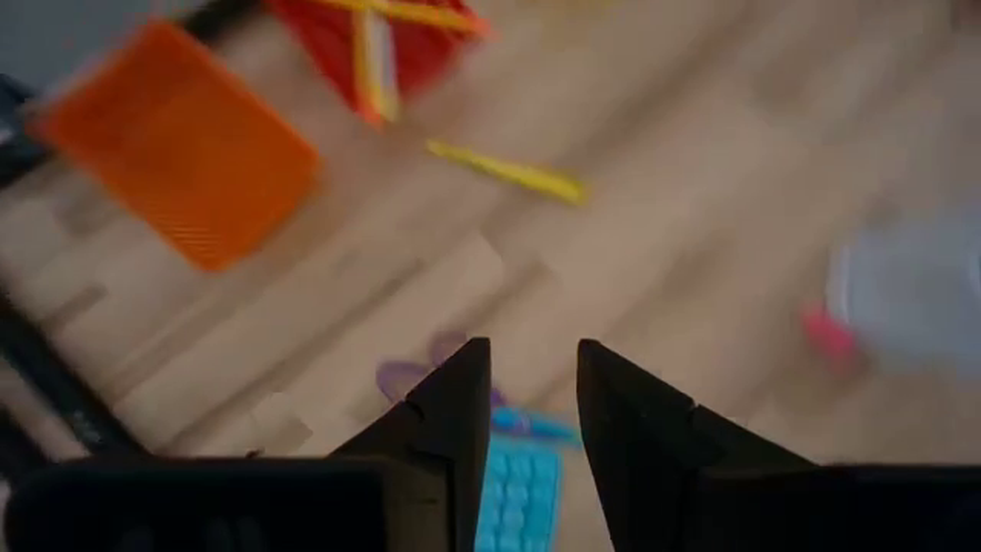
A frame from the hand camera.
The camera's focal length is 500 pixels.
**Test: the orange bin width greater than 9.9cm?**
Yes

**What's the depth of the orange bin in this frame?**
38.2cm

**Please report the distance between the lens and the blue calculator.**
38.4cm

